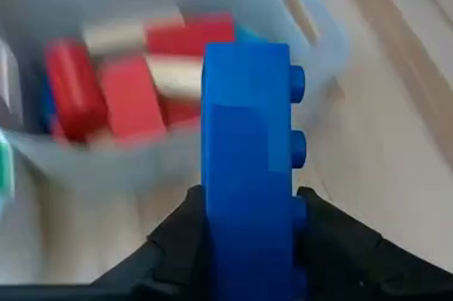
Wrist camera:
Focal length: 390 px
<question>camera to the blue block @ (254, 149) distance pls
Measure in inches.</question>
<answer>3.4 inches</answer>
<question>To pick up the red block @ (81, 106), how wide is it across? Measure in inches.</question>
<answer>1.1 inches</answer>
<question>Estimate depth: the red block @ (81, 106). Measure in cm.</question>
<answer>22.7 centimetres</answer>
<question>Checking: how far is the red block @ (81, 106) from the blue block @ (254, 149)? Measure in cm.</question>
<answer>16.7 centimetres</answer>
